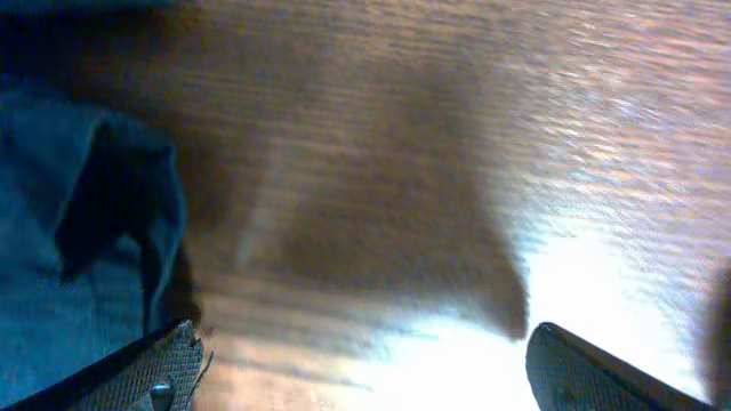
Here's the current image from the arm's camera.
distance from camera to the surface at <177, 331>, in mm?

Around 86mm

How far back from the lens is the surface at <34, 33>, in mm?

Around 90mm

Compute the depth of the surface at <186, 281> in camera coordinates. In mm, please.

Around 100mm

